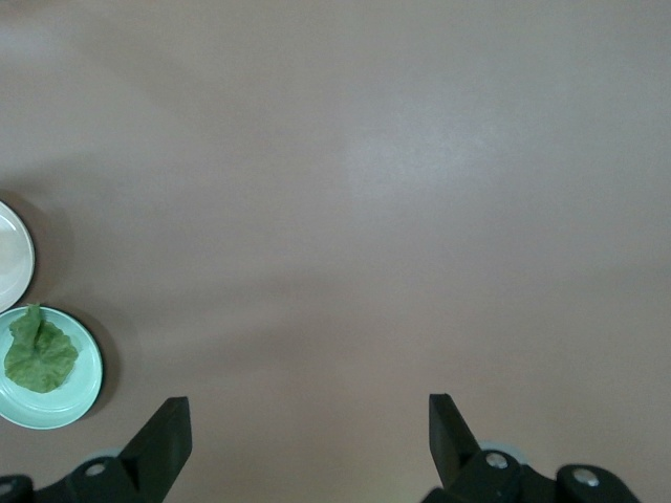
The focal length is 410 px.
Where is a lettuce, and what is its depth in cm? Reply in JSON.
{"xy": [40, 356], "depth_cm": 62.9}
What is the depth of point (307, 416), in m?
0.646
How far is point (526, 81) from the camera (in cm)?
58.4
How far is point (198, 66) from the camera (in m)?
0.591
